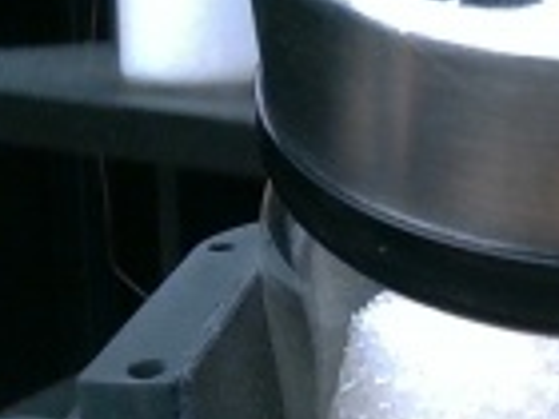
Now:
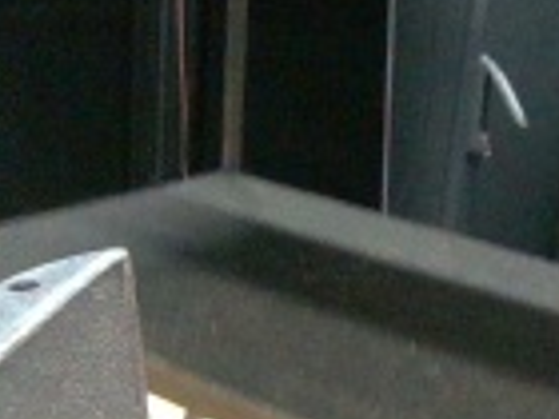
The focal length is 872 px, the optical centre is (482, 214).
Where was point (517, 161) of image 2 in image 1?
hidden
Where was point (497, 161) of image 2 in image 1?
hidden
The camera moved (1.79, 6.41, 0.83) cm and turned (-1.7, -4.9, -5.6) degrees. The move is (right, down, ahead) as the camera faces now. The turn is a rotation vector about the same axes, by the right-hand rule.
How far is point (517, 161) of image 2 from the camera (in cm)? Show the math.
Same point in image 1: hidden, so can't triangulate
Estimated depth ≈ 223.3 cm
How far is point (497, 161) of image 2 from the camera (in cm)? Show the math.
Same point in image 1: hidden, so can't triangulate
Estimated depth ≈ 212.9 cm
